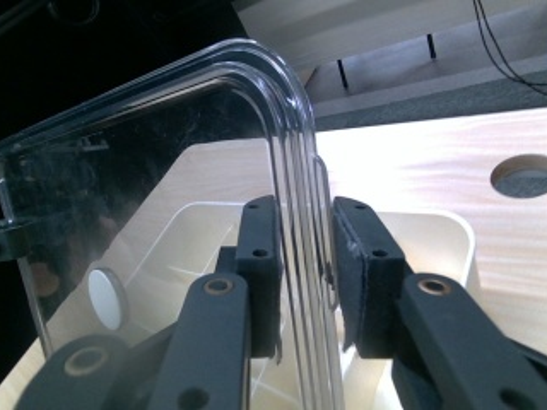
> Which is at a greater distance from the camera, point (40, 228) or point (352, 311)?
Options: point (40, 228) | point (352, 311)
point (40, 228)
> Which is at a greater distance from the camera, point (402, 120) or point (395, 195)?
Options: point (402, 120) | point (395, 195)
point (402, 120)
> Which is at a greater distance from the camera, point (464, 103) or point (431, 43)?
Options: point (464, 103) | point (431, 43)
point (431, 43)
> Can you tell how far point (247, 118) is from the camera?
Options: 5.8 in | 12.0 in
5.8 in
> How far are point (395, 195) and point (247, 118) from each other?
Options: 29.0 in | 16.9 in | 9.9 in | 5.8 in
9.9 in
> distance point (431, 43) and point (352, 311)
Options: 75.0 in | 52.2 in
75.0 in
